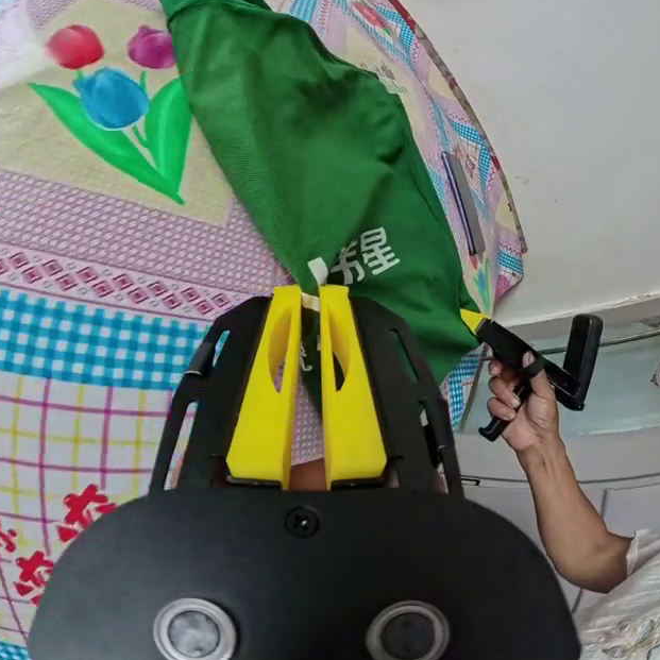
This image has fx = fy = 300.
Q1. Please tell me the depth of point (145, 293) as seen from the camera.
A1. 14.2 cm

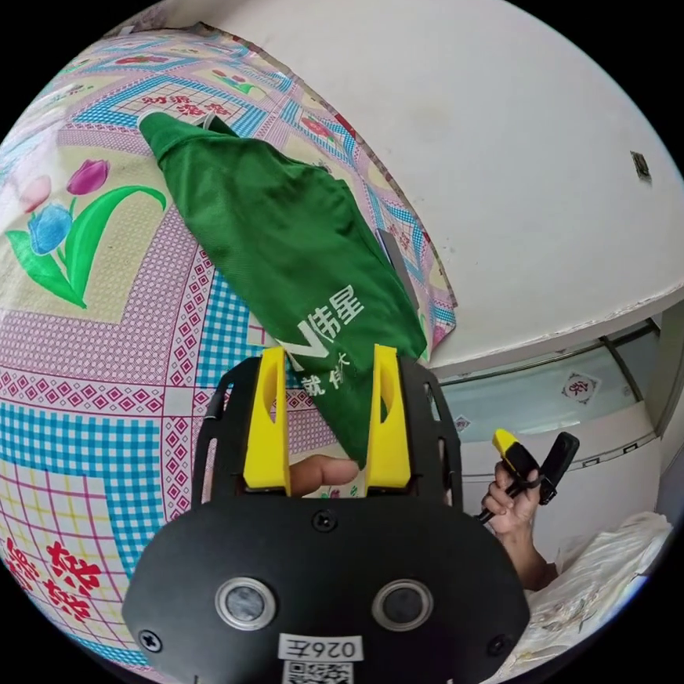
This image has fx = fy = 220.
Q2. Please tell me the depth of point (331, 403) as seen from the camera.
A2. 22.8 cm

